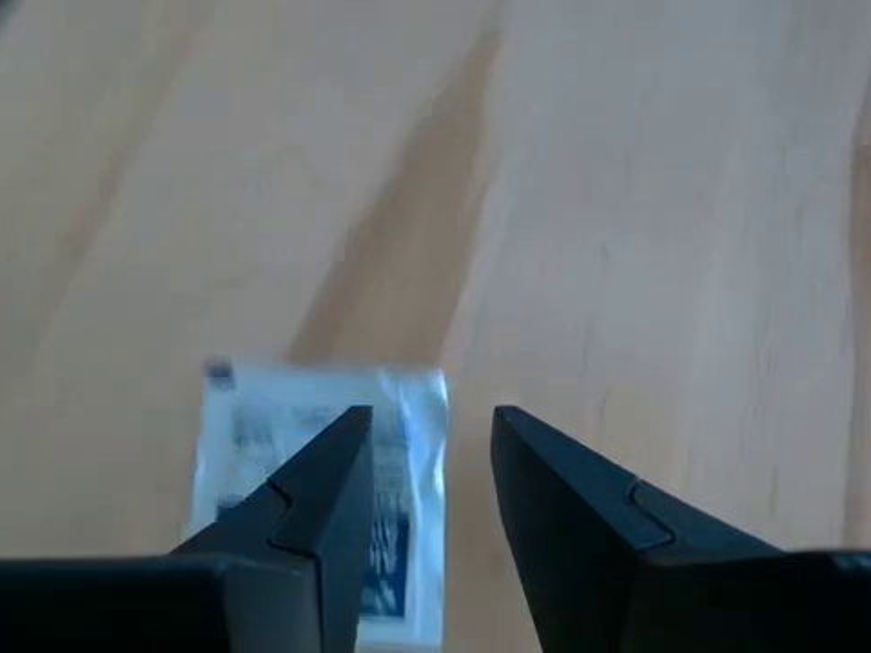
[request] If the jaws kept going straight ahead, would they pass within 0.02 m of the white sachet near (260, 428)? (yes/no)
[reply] no
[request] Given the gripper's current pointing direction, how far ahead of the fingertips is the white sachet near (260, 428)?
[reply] 0.6 cm
